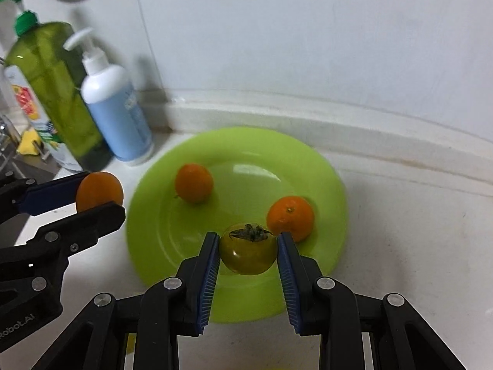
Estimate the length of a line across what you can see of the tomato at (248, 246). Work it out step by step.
Actual size ≈ 2.6 cm
Edge pixels: (248, 223), (248, 275)
Size in the image = 275 − 223 = 52 px
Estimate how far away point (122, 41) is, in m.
0.249
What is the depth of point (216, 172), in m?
0.274
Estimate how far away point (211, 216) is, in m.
0.238
